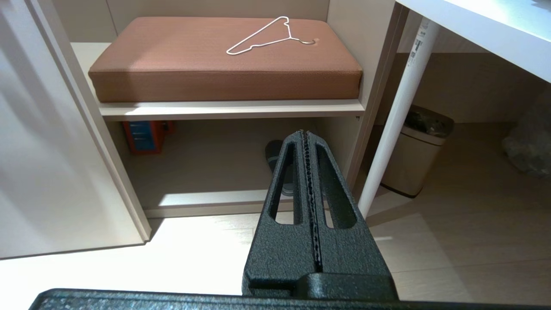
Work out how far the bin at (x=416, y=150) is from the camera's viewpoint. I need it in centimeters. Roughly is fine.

95

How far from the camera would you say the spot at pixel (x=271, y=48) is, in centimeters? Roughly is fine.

79

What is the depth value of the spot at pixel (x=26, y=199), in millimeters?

689

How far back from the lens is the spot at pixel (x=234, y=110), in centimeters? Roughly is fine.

72

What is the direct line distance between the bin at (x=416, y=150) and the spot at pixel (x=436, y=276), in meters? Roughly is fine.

0.40

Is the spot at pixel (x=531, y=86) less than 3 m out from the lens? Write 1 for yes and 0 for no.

1

